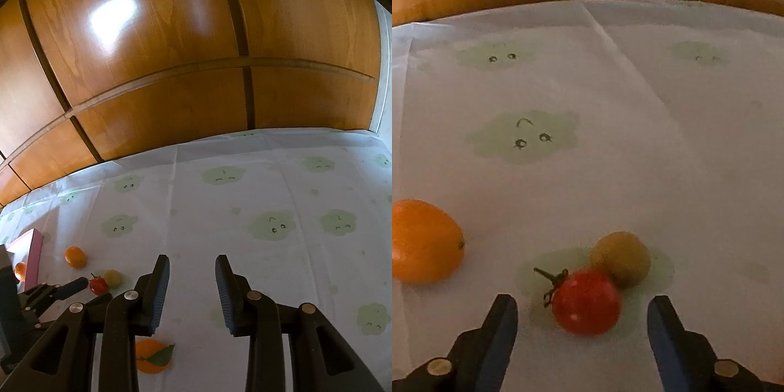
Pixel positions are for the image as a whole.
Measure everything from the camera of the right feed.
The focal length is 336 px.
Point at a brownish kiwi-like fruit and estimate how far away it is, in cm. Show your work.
Position in the image: (621, 260)
Edges: (599, 240), (645, 276)
Size in pixels = √((645 − 599)² + (276 − 240)²) = 58 px
Actual size ≈ 2.4 cm
Distance from the camera = focal length × actual size / size in pixels = 336 × 2.4 / 58 = 13.9 cm
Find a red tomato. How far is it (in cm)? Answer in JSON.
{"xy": [587, 302], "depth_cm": 11.6}
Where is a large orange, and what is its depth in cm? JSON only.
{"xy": [417, 241], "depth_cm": 11.4}
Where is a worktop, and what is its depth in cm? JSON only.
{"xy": [693, 172], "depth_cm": 18.2}
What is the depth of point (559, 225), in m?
0.154
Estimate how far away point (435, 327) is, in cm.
12.0
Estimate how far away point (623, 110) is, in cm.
20.4
